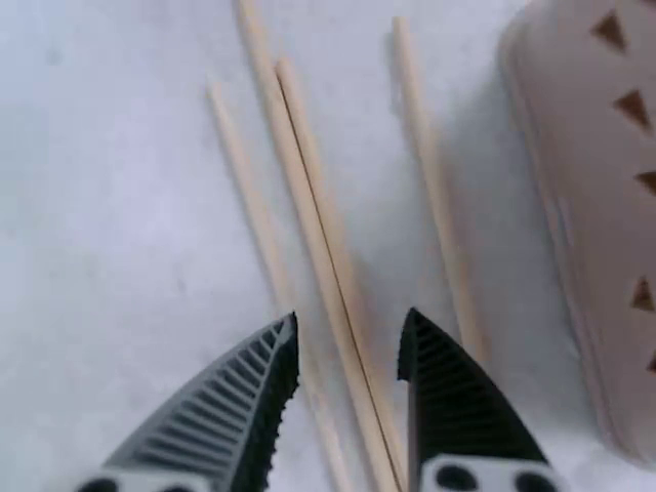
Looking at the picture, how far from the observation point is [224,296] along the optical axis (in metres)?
0.149

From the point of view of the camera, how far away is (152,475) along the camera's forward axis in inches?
3.02

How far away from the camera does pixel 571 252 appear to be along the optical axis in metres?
0.130

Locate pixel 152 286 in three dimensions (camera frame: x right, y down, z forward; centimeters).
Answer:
(-5.8, 1.3, 15.1)

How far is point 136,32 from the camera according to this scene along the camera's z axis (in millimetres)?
154

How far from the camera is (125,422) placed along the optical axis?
0.152 meters

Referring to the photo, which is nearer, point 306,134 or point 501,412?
point 501,412

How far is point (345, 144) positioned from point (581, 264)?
0.249 ft

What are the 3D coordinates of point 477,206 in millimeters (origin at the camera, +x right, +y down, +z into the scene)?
(45, -12, 139)

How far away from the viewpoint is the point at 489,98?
14.0 cm

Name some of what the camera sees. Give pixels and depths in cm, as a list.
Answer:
- loose chopsticks [308, 206]: 14.6 cm
- basket [605, 255]: 11.3 cm

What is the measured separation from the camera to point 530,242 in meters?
0.137

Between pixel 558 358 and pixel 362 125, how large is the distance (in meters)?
0.091

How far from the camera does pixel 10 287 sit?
15.6cm

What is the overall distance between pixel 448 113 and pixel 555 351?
0.253ft

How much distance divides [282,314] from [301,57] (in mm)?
82

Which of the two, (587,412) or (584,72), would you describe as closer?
(584,72)

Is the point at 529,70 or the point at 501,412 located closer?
the point at 501,412
